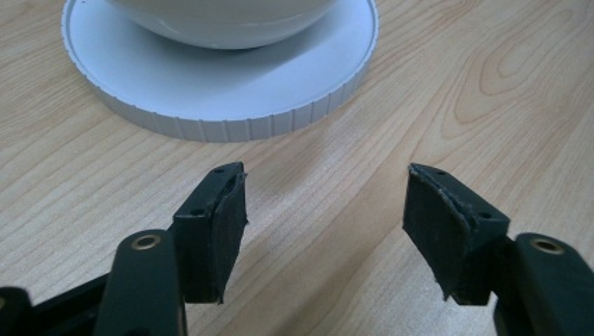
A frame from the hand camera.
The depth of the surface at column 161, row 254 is 0.062 meters.
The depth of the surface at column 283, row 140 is 0.145 meters.
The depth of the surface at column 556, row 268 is 0.057 meters.
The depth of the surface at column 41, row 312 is 0.058 meters.
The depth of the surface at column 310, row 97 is 0.144 meters.
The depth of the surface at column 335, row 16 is 0.175 meters.
